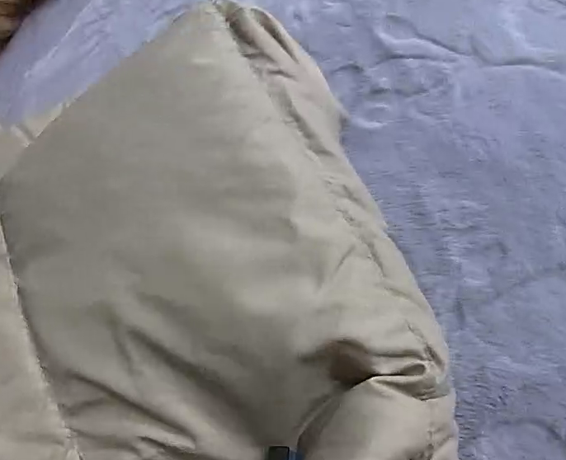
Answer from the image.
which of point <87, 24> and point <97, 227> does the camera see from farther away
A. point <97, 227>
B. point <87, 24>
B.
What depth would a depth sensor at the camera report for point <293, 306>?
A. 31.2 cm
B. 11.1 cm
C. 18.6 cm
B.
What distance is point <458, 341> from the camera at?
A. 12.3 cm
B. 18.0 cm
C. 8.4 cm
A.
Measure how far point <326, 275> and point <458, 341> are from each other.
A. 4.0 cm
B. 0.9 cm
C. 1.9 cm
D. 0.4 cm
A.
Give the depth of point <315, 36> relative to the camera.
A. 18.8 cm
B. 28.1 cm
A.
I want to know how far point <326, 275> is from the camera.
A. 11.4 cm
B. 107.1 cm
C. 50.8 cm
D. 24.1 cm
A.
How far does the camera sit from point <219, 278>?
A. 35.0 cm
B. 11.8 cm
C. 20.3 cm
B.
